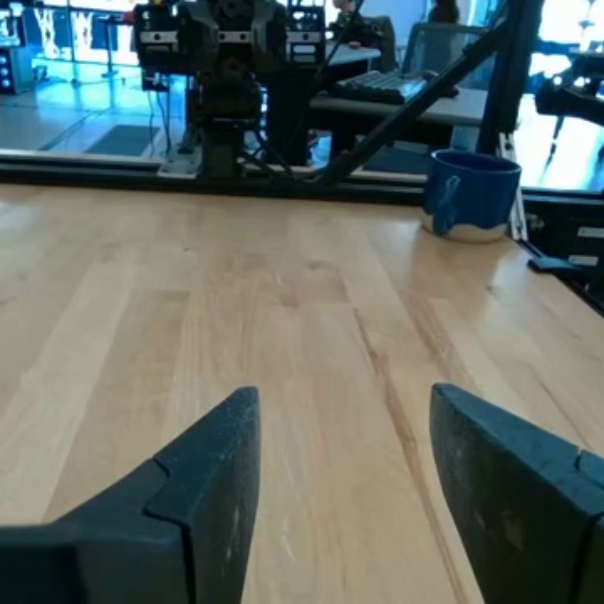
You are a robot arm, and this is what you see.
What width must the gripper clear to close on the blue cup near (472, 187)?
0.097 m.
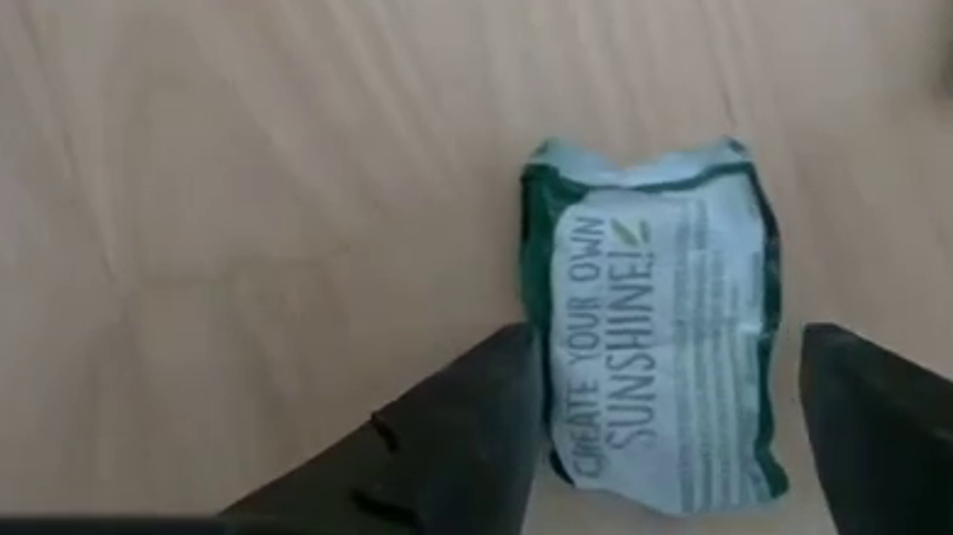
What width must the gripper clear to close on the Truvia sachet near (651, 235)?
0.030 m.
